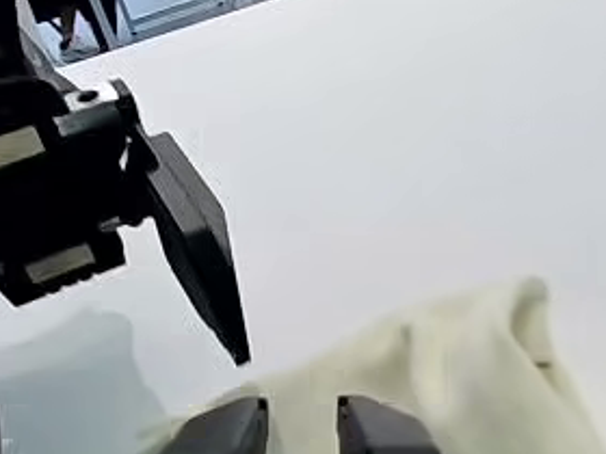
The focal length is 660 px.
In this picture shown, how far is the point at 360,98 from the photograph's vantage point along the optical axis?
465 mm

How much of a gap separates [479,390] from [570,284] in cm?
7.1

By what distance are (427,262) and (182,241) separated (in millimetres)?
127

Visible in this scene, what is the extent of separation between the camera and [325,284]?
0.946 feet

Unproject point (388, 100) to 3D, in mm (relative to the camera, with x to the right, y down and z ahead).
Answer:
(55, -78, 448)

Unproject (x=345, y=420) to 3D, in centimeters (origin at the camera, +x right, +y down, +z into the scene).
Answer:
(0.6, 2.9, 9.6)

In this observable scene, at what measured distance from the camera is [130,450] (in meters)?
0.228

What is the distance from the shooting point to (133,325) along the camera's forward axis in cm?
30.1

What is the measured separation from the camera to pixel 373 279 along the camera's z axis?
28.2 cm

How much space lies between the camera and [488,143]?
0.364m

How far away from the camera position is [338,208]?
344 millimetres

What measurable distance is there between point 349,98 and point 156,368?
0.264 m

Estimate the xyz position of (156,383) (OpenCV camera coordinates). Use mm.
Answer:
(-59, 62, 257)

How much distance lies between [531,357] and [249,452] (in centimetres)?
16.0

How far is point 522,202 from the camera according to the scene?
307 mm

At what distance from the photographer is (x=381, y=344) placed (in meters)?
0.237
